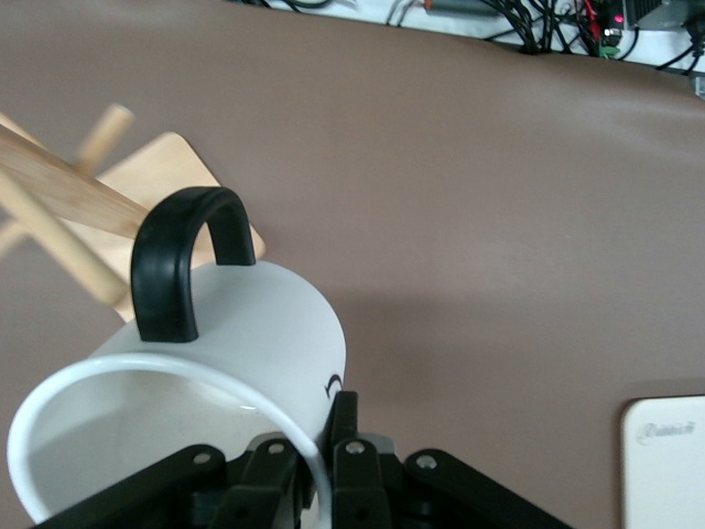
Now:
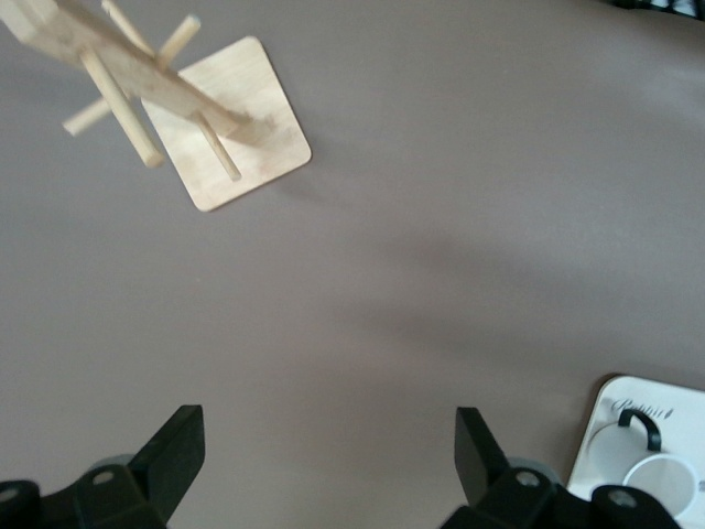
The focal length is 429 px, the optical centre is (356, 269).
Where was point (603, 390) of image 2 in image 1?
[623, 420]
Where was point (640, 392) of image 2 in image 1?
[658, 413]
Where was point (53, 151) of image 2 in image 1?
out of view
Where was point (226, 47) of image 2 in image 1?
[144, 148]
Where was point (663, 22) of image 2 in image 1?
[566, 62]
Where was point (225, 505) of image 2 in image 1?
out of view
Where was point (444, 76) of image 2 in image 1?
[386, 139]
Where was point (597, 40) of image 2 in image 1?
[517, 84]
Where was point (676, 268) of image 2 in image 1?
[648, 278]
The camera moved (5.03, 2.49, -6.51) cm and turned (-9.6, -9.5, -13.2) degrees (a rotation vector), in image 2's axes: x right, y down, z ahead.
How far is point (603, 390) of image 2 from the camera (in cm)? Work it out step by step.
Same point in image 1: (623, 420)
Lens distortion: small
Corrected for the turn = (623, 420) rotated by (9.6, 9.5, 13.2) degrees = (675, 424)
Parallax in x = 675 - 603 = 72 px
Pixels from centre = 675 - 356 = 319 px
Depth = (focal length * move right - pixels from centre * move ahead) / parallax = (429 * 5.03 - 319 * (-6.51)) / 72 = (2157.87 - (-2076.69)) / 72 = 4234.56 / 72 = 58.8 cm
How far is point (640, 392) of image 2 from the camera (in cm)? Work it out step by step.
Same point in image 1: (658, 413)
Lens distortion: small
Corrected for the turn = (658, 413) rotated by (9.6, 9.5, 13.2) degrees = (718, 428)
Parallax in x = 718 - 640 = 78 px
Pixels from centre = 718 - 356 = 362 px
Depth = (focal length * move right - pixels from centre * move ahead) / parallax = (429 * 5.03 - 362 * (-6.51)) / 78 = (2157.87 - (-2356.62)) / 78 = 4514.49 / 78 = 57.9 cm
